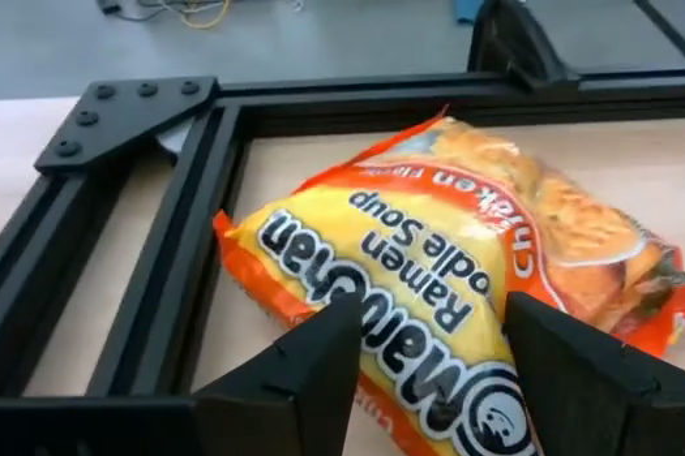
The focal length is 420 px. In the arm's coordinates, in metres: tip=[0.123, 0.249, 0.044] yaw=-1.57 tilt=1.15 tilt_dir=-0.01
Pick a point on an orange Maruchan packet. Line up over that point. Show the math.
Orange Maruchan packet: pixel (456, 248)
Going straight down, the gripper lands at: (432, 310)
Offset right in the image ≈ 0.007 m
Offset up in the image ≈ 0.017 m
Image right, in the arm's axes = (cos(yaw), sin(yaw)) = (cos(-1.57), sin(-1.57)) = (0.001, -1.000)
Image up, in the arm's axes = (-sin(yaw), cos(yaw)) = (1.000, 0.001)
Move = offset right * image right + offset up * image up = 0.007 * (0.001, -1.000) + 0.017 * (1.000, 0.001) = (0.017, -0.007) m
New position = tip + move = (0.123, 0.249) + (0.017, -0.007) = (0.140, 0.242) m
Distance to move = sqrt(0.017^2 + (-0.007)^2) = 0.018 m
Lined up to begin with (within 0.02 m)? 0.018 < 0.02, so yes
